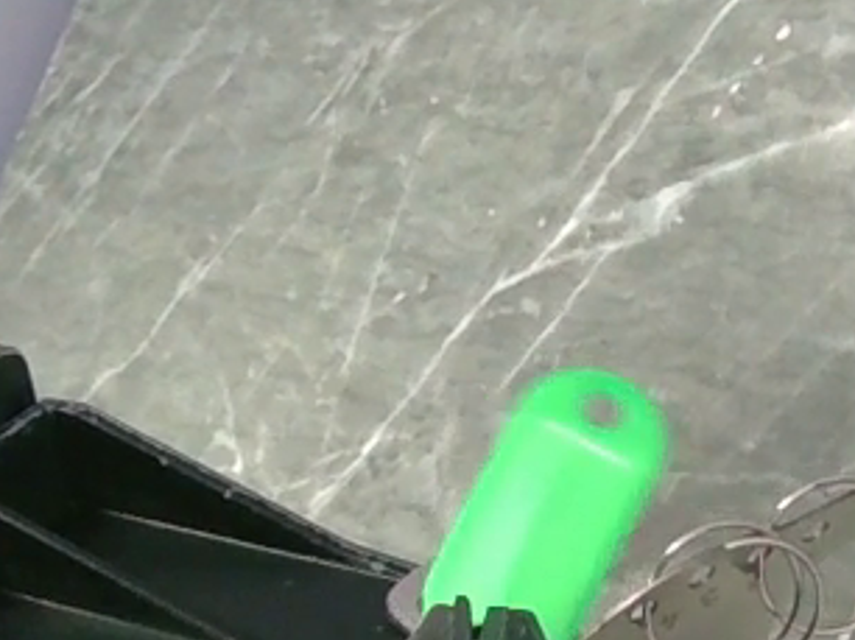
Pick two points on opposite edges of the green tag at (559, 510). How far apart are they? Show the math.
Real size ≈ 2.2 cm
Edges: (483, 472), (625, 544)
Apparent size = √((625 - 483)² + (544 - 472)²) = 159 px
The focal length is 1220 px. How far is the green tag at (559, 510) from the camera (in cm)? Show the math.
Distance = focal length · real size / apparent size = 1220 · 2.2 / 159 = 16.9 cm
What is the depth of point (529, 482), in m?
0.165
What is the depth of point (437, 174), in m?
0.436
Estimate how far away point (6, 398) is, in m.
0.178
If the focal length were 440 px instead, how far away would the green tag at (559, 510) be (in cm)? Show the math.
Distance = focal length · real size / apparent size = 440 · 2.2 / 159 = 6.1 cm
